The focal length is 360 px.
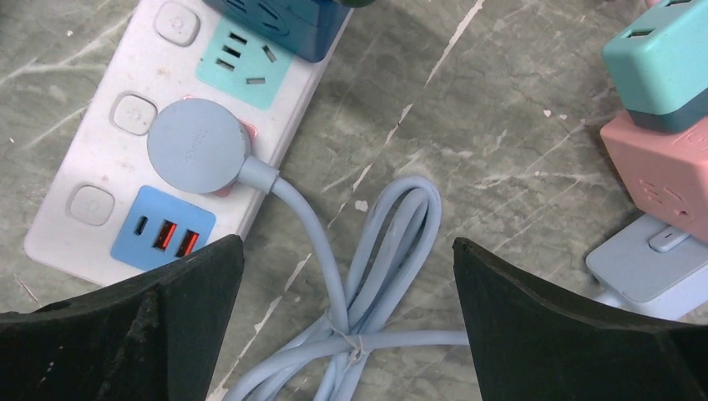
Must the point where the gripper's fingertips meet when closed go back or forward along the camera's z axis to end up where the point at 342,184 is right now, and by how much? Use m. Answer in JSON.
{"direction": "forward", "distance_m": 0.046}

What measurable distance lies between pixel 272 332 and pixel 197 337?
9.2 cm

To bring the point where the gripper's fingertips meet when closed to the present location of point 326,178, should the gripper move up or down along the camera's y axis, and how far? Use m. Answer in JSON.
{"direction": "up", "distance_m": 0.030}

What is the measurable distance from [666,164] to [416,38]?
134mm

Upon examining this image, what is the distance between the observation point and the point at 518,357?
8.6 centimetres

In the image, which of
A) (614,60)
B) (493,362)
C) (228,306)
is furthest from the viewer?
(614,60)

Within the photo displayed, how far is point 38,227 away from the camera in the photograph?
0.482 feet

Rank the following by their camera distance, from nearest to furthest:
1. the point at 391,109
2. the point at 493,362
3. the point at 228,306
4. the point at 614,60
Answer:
the point at 493,362 < the point at 228,306 < the point at 614,60 < the point at 391,109

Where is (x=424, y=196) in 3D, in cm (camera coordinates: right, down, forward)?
(3.3, -0.1, 18.6)

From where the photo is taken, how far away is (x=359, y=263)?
7.48 inches

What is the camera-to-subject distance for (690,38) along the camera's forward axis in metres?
0.138

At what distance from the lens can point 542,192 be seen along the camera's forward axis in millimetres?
213

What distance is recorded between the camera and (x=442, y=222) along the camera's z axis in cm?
20.5

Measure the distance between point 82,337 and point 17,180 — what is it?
0.162 m

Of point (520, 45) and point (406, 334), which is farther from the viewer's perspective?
point (520, 45)

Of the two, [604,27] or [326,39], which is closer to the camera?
[326,39]

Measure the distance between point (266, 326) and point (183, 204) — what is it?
81mm

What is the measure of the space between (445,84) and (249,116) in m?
0.108

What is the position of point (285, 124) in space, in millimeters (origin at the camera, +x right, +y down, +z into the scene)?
(-33, -33, 160)

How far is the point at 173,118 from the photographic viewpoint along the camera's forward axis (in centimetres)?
13.5

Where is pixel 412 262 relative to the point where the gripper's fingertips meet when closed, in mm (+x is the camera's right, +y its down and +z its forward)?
(32, 14, 38)

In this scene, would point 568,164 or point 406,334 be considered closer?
point 406,334

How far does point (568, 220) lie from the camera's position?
0.216m

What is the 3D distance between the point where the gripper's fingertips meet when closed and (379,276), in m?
0.039

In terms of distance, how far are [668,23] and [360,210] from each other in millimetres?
152

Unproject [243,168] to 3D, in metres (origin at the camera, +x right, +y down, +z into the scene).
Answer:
(-0.046, -0.012, 0.142)

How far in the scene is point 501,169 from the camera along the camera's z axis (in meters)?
0.208
